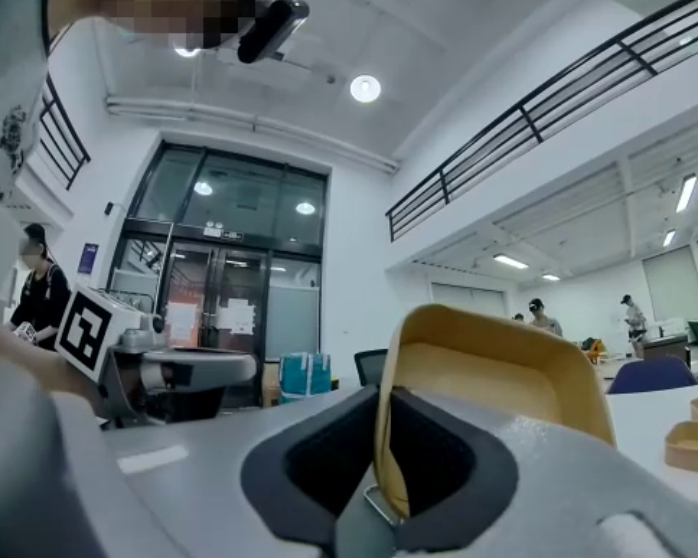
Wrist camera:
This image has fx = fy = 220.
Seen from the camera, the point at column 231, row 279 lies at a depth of 340 centimetres.
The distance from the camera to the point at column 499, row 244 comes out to 321 centimetres.
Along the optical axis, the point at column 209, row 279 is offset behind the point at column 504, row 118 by 131 centimetres.
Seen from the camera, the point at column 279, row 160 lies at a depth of 414 centimetres.
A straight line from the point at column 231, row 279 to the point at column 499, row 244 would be 452 centimetres long.
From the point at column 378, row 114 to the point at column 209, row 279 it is 427 centimetres.
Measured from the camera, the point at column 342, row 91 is 335 centimetres away.
